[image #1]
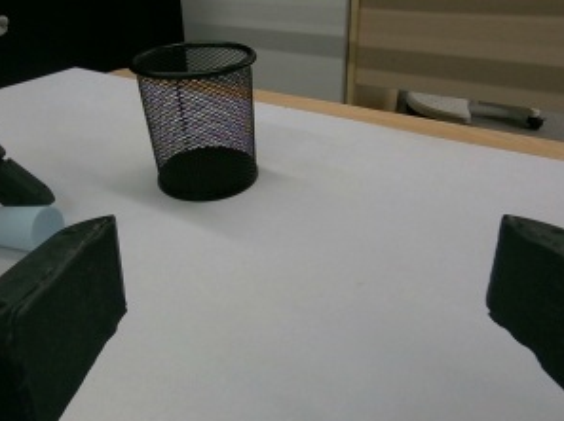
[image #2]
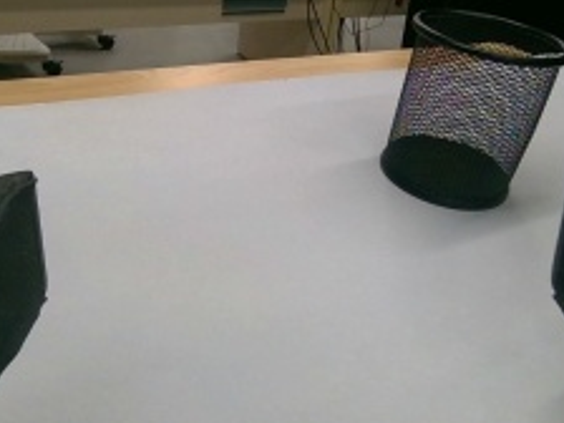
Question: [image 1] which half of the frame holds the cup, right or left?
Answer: left

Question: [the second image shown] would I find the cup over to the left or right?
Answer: right

